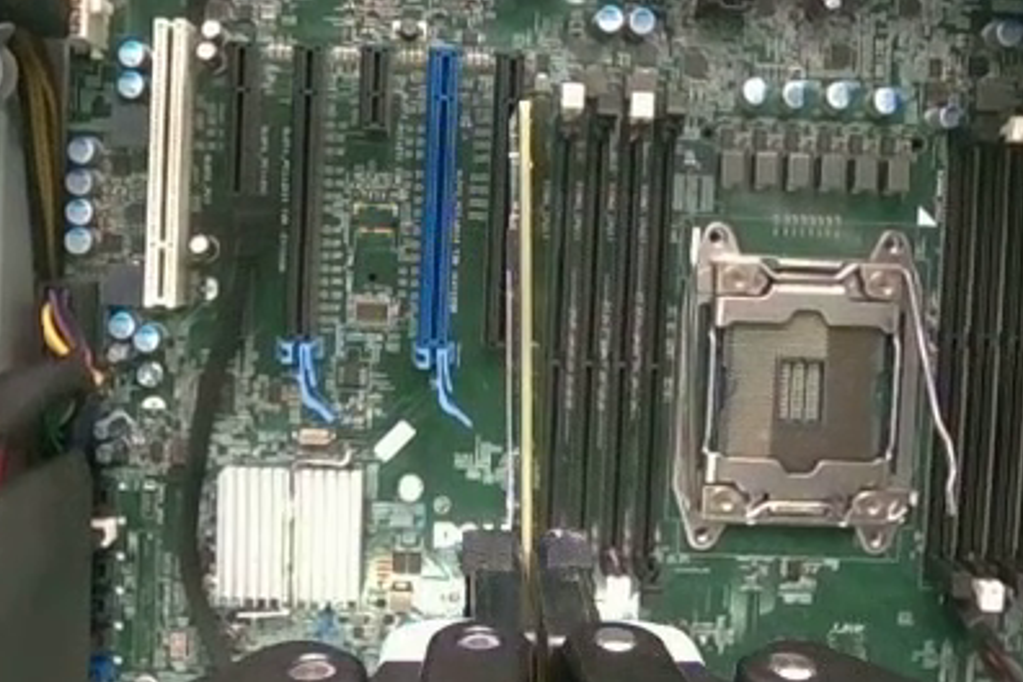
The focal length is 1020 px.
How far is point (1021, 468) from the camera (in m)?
0.323
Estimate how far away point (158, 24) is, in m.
0.299
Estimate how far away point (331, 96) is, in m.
0.315
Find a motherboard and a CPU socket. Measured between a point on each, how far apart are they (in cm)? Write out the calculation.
Motherboard: at (641, 244), depth: about 31.7 cm
CPU socket: at (796, 424), depth: about 31.9 cm
Gap across the image: about 7.5 cm
Depth gap = 31.9 - 31.7 = 0.2 cm
Distance = sqrt(gap across the image^2 + depth gap^2) = sqrt(7.5^2 + 0.2^2) = 7.5 cm
